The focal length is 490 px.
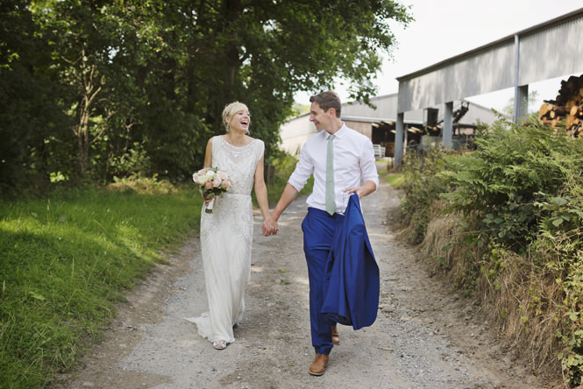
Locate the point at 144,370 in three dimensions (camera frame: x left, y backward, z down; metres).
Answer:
(1.30, -4.34, 1.55)

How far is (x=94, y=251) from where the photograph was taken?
6.68 m

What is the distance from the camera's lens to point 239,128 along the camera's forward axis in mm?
5432

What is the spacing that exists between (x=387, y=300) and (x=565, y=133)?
3040 millimetres

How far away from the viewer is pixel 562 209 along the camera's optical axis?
4.46 m

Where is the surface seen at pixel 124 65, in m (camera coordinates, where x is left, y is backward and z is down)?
(4.45, -13.11, -3.46)

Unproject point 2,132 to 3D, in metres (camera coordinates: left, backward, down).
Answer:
(5.65, -9.60, -1.21)

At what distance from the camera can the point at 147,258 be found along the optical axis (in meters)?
7.42

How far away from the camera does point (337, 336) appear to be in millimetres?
5177

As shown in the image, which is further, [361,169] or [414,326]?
[414,326]

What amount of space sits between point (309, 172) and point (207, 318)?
210 centimetres

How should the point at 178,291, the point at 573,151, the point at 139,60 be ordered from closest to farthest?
the point at 573,151
the point at 178,291
the point at 139,60

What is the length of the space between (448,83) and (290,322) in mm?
16381

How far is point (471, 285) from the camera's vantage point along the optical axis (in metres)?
6.04

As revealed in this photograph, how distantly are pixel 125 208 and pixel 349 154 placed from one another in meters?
6.89

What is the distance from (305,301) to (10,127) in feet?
23.3

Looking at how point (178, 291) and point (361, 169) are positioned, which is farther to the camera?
point (178, 291)

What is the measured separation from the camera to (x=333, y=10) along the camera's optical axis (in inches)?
568

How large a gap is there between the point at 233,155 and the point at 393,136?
4076 centimetres

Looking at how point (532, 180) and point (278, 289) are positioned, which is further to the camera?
point (278, 289)

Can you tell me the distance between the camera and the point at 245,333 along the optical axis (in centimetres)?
537

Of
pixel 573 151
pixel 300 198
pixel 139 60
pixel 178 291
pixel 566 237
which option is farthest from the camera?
pixel 300 198

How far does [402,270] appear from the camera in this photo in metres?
8.03
